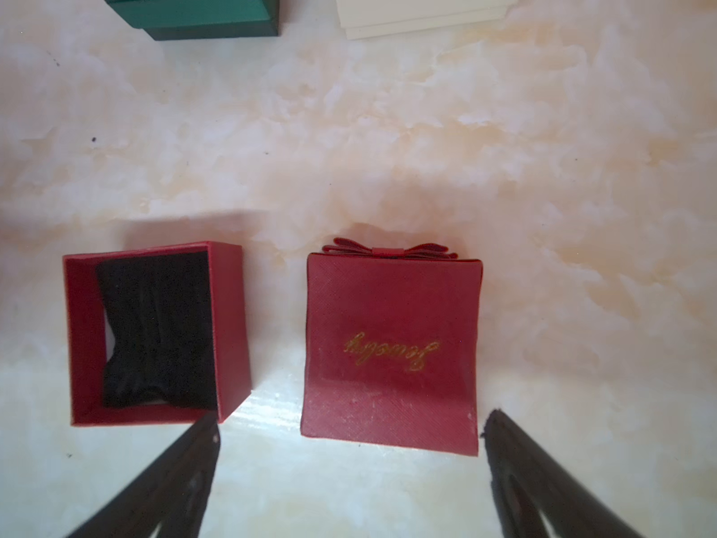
What depth does the camera see the spot at 195,213 at in centimeters? Answer: Looks like 17.7 cm.
How far away does the spot at 63,337 sit from the point where this was shot in centimeters? Answer: That's 18.4 cm.
What depth would a depth sensor at the camera report for the spot at 120,367 in centimeters? Answer: About 16.7 cm.
Tell me how far into the scene the spot at 246,326 sits, measured from the camera. (Unit: centimeters) Answer: Approximately 17.5 cm.
What distance is the spot at 592,176 from the camera at in centimeters? Answer: Roughly 16.0 cm from the viewpoint.
Using depth, how far is the spot at 592,176 from the spot at 120,367 in centimeters? Answer: Roughly 27.5 cm in a straight line.
In this picture, how far from the camera is the spot at 473,213 in centimeters? Answer: Close to 16.5 cm.
Now find how far the spot at 195,213 is from the spot at 63,337. (Unit: centimeters) Answer: Around 11.3 cm, point to point.
